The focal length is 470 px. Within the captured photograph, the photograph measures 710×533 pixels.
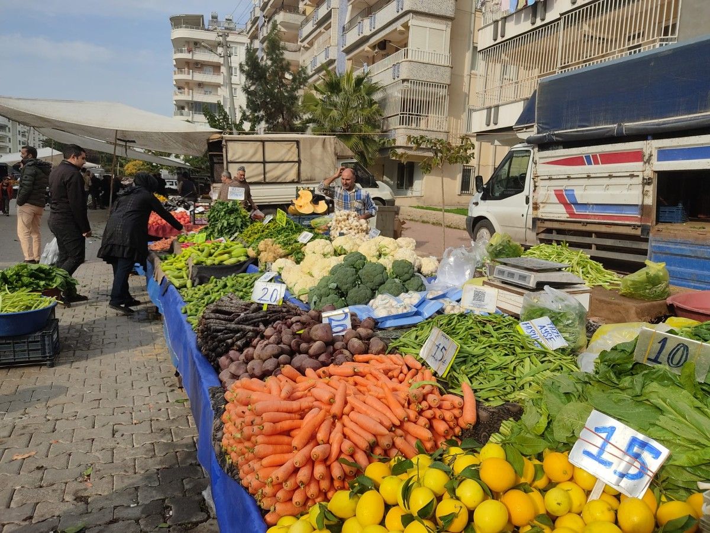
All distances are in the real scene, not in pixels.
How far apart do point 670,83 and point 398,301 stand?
537cm

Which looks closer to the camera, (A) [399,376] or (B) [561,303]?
(A) [399,376]

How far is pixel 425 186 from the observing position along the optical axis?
86.5 feet

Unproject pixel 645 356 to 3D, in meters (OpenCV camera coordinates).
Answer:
(1.49, 0.46, 2.40)

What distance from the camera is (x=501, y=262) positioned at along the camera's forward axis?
14.0ft

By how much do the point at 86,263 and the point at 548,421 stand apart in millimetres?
11621

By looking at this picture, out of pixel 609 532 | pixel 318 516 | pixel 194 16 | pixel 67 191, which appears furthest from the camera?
pixel 194 16

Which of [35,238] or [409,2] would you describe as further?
[409,2]

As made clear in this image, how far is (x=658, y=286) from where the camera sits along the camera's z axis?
4.34m

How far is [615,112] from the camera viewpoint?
7.10m

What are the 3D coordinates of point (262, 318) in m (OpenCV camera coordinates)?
(-0.73, 0.41, 3.73)

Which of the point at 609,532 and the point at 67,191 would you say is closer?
the point at 609,532

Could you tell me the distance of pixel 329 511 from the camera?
1805 millimetres

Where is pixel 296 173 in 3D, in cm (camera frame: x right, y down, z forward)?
(-188, -301, 1509)

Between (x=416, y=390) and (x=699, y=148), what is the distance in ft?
19.2

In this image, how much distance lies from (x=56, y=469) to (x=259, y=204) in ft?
37.3

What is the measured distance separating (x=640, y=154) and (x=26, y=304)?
317 inches

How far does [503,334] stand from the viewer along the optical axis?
319 centimetres

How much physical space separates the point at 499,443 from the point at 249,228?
5776mm

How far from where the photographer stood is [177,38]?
67625 mm

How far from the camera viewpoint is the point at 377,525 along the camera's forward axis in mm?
1685

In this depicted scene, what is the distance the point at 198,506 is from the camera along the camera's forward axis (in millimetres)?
3025

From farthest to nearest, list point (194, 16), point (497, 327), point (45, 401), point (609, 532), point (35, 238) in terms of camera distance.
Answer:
1. point (194, 16)
2. point (35, 238)
3. point (45, 401)
4. point (497, 327)
5. point (609, 532)
